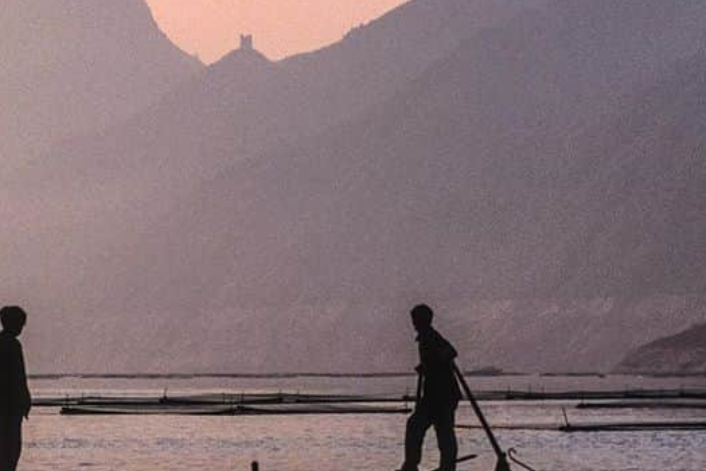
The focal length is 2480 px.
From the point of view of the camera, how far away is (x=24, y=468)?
232ft

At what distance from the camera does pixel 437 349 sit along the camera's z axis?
1401 inches

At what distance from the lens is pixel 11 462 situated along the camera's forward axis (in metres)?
35.0

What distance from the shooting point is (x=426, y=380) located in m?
35.9

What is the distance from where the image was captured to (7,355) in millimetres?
34805
